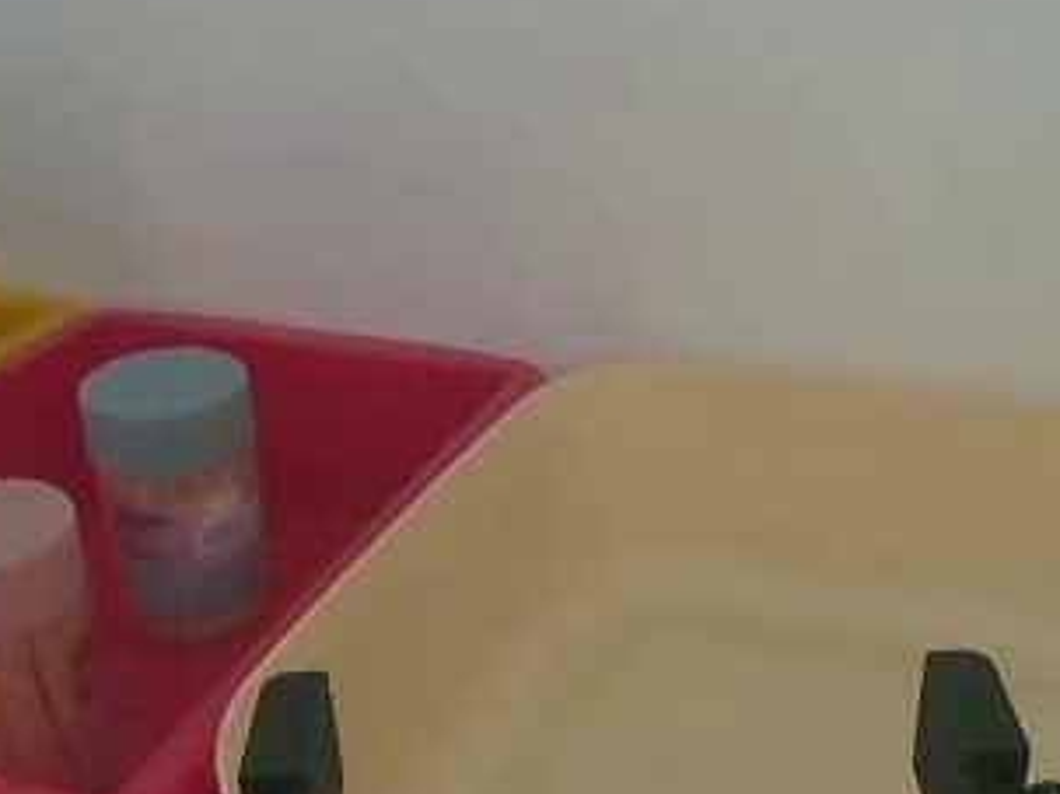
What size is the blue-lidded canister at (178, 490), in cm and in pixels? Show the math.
Actual size ≈ 8.7 cm
Opposite edges: (157, 350), (201, 633)
Size in the image = √((201 - 157)² + (633 - 350)²) = 286 px
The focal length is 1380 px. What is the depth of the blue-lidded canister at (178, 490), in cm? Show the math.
Distance = focal length · actual size / size in the image = 1380 · 8.7 / 286 = 42.0 cm
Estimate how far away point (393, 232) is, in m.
0.463
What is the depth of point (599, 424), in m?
0.430
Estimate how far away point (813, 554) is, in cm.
43.9
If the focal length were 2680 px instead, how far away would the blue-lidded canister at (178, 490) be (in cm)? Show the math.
Distance = focal length · actual size / size in the image = 2680 · 8.7 / 286 = 81.5 cm
